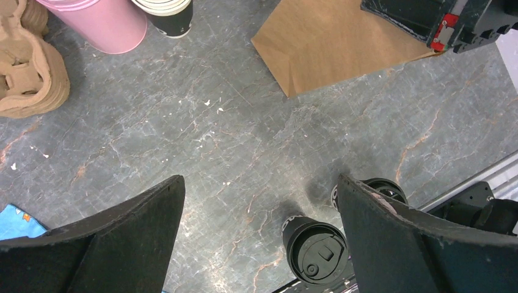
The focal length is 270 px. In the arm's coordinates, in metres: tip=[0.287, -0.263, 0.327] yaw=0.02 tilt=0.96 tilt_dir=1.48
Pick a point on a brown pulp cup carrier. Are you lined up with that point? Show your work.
Brown pulp cup carrier: at (35, 82)
Spot straight below the gripper: (235, 170)
Gap right in the picture ≈ -0.287 m
Gap up in the picture ≈ 0.130 m
Picture right, in the arm's axes = (cos(yaw), sin(yaw)) = (cos(0.02), sin(0.02)) = (1.000, 0.020)
Picture up, in the arm's axes = (-sin(yaw), cos(yaw)) = (-0.020, 1.000)
Move = gap right × picture right + gap up × picture up = -0.287 × (1.000, 0.020) + 0.130 × (-0.020, 1.000) = (-0.290, 0.124) m
New position = tip + move = (0.287, -0.263) + (-0.290, 0.124) = (-0.003, -0.139) m
Distance to move = √((-0.290)² + 0.124²) = 0.315 m
Lined up (within 0.02 m)? 0.315 ≥ 0.02, so no
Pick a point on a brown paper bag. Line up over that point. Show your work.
Brown paper bag: at (324, 43)
Spot straight below the gripper: (235, 170)
Gap right in the picture ≈ 0.091 m
Gap up in the picture ≈ 0.143 m
Picture right, in the arm's axes = (cos(yaw), sin(yaw)) = (cos(0.02), sin(0.02)) = (1.000, 0.020)
Picture up, in the arm's axes = (-sin(yaw), cos(yaw)) = (-0.020, 1.000)
Move = gap right × picture right + gap up × picture up = 0.091 × (1.000, 0.020) + 0.143 × (-0.020, 1.000) = (0.088, 0.145) m
New position = tip + move = (0.287, -0.263) + (0.088, 0.145) = (0.375, -0.118) m
Distance to move = √(0.088² + 0.145²) = 0.170 m
Lined up already (within 0.02 m)? 0.170 ≥ 0.02, so no
